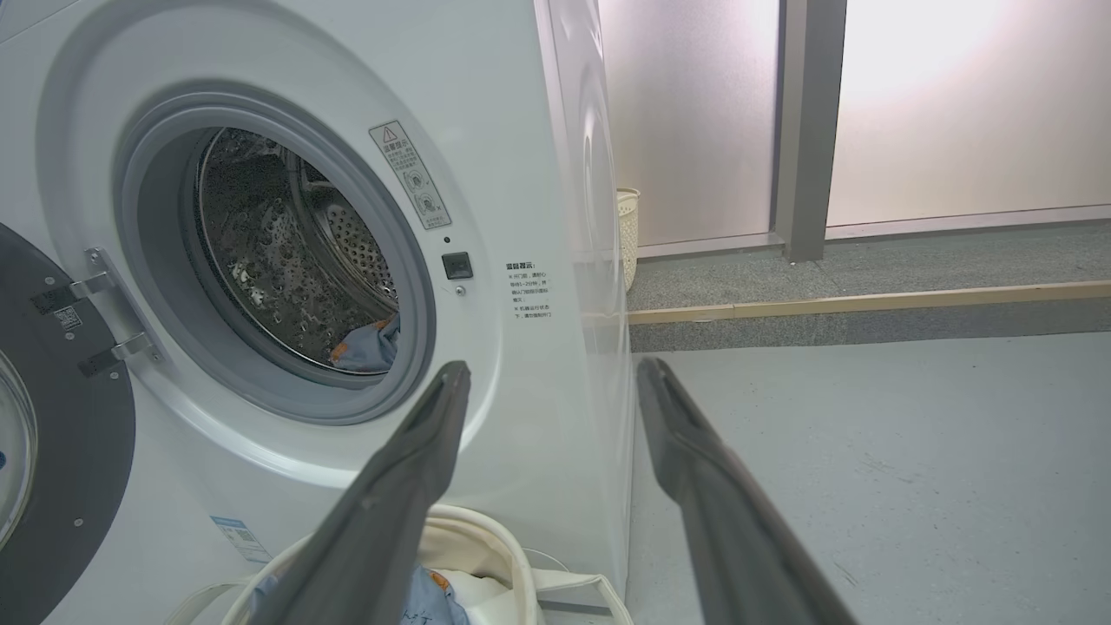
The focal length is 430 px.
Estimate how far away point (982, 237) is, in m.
1.04
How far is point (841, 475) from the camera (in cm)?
65.7
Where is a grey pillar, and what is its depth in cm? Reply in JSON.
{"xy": [804, 130], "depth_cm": 98.1}
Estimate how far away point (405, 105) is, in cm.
28.5
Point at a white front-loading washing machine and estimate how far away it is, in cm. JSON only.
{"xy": [529, 157], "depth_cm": 28.3}
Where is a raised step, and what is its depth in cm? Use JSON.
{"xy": [869, 326], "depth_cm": 92.0}
